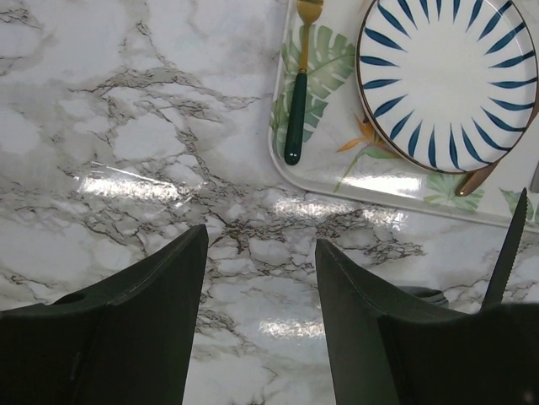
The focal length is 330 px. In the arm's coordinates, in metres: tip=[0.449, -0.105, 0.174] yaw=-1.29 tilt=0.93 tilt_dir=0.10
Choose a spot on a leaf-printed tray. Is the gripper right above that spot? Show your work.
Leaf-printed tray: at (347, 162)
Where the gripper would land: (225, 233)
Error right in the image ≈ 0.116 m
Error up in the image ≈ 0.067 m
Image right, in the arm's axes = (cos(yaw), sin(yaw)) = (cos(-1.29), sin(-1.29)) = (0.277, -0.961)
Image up, in the arm's axes = (-sin(yaw), cos(yaw)) = (0.961, 0.277)
Move = error right × image right + error up × image up = 0.116 × (0.277, -0.961) + 0.067 × (0.961, 0.277) = (0.097, -0.093) m
Goal = tip + move = (0.449, -0.105) + (0.097, -0.093) = (0.546, -0.198) m
Distance to move = √(0.097² + (-0.093)²) = 0.134 m
Lined up (within 0.02 m)? 0.134 ≥ 0.02, so no
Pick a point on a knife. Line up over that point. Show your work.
Knife: at (508, 253)
Where the gripper would land: (225, 233)
Error right in the image ≈ 0.192 m
Error up in the image ≈ -0.012 m
Image right, in the arm's axes = (cos(yaw), sin(yaw)) = (cos(-1.29), sin(-1.29)) = (0.277, -0.961)
Image up, in the arm's axes = (-sin(yaw), cos(yaw)) = (0.961, 0.277)
Move = error right × image right + error up × image up = 0.192 × (0.277, -0.961) + (-0.012) × (0.961, 0.277) = (0.042, -0.188) m
Goal = tip + move = (0.449, -0.105) + (0.042, -0.188) = (0.491, -0.293) m
Distance to move = √(0.042² + (-0.188)²) = 0.193 m
Already lined up (within 0.02 m)? 0.193 ≥ 0.02, so no
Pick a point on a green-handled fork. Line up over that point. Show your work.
Green-handled fork: at (307, 13)
Where the gripper would land: (225, 233)
Error right in the image ≈ 0.074 m
Error up in the image ≈ 0.205 m
Image right, in the arm's axes = (cos(yaw), sin(yaw)) = (cos(-1.29), sin(-1.29)) = (0.277, -0.961)
Image up, in the arm's axes = (-sin(yaw), cos(yaw)) = (0.961, 0.277)
Move = error right × image right + error up × image up = 0.074 × (0.277, -0.961) + 0.205 × (0.961, 0.277) = (0.218, -0.014) m
Goal = tip + move = (0.449, -0.105) + (0.218, -0.014) = (0.667, -0.119) m
Distance to move = √(0.218² + (-0.014)²) = 0.218 m
Already lined up (within 0.02 m)? 0.218 ≥ 0.02, so no
